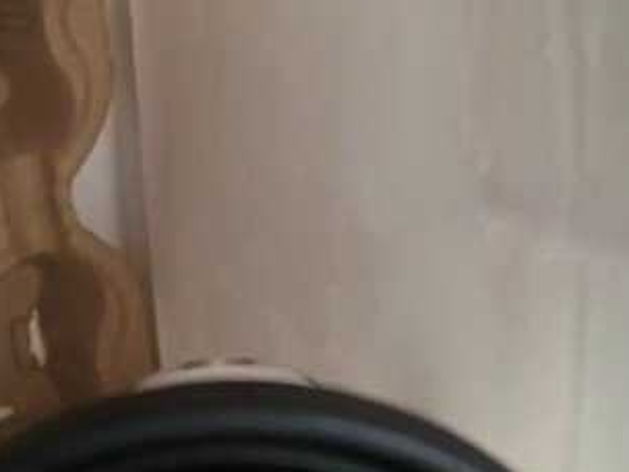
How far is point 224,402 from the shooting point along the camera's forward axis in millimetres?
86

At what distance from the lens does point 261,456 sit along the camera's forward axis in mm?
86

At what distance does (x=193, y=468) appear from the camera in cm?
8.5

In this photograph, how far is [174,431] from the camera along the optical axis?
0.274ft

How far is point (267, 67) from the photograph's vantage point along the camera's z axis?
0.765ft

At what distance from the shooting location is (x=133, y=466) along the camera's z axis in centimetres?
8.3
